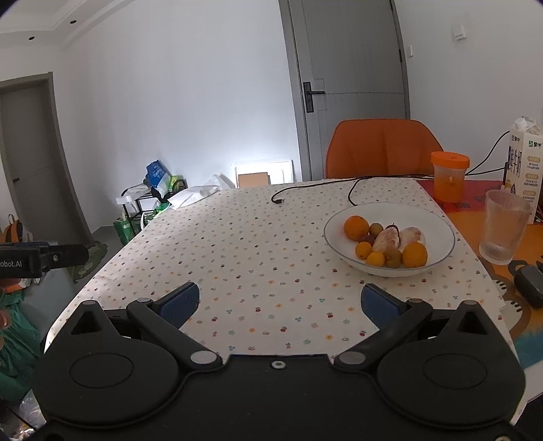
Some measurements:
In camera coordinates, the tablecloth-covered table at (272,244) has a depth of 17 inches.
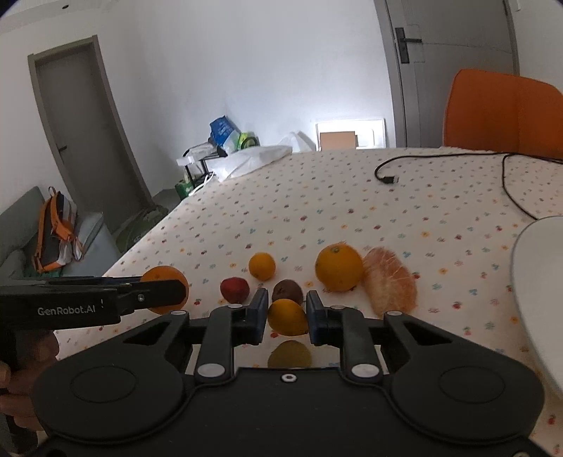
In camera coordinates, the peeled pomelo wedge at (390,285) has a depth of 7 inches.
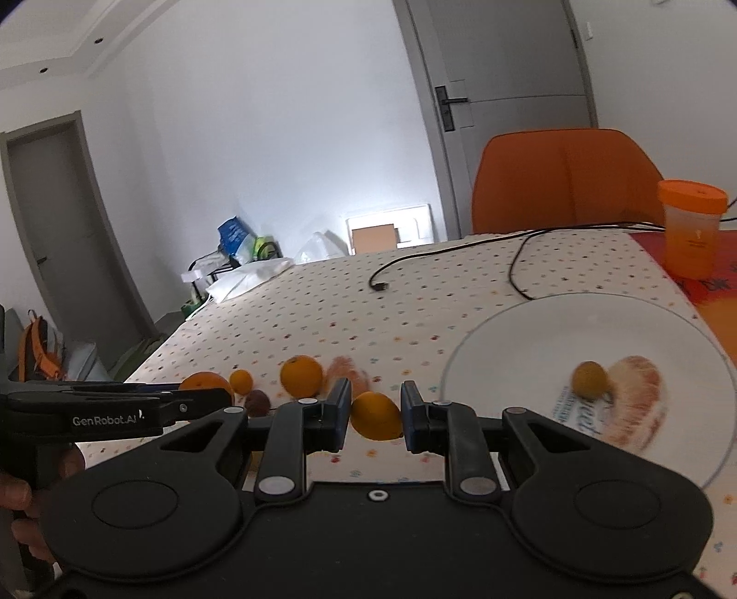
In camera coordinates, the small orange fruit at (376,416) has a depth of 5 inches.
